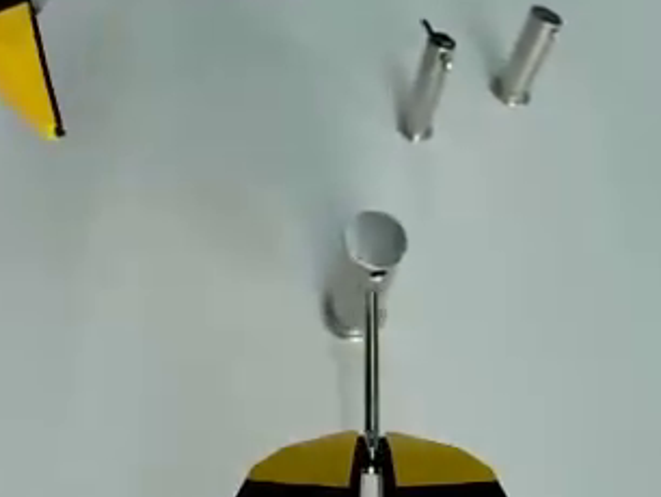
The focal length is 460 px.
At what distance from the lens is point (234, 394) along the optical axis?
6.66 inches

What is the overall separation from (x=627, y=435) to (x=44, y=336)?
0.266 meters

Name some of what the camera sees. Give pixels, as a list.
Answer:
- cotter pin [372, 351]

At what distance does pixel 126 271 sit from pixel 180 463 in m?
0.087

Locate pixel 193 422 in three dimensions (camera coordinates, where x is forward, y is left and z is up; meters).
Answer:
(0.163, 0.053, -0.067)

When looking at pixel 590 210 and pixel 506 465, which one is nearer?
pixel 506 465

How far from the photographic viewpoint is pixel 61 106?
0.773ft

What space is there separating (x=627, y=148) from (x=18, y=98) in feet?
1.065

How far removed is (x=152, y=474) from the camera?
0.151 meters

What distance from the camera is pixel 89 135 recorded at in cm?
22.6

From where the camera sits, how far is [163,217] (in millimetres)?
204

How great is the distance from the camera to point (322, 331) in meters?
0.183

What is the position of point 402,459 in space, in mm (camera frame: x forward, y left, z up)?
(94, -16, -48)

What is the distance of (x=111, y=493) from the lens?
5.72 inches

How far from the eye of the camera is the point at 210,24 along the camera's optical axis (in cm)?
27.5

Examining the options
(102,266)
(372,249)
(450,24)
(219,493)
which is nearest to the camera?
(372,249)

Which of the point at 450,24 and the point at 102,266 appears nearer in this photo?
the point at 102,266

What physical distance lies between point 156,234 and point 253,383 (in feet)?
0.269
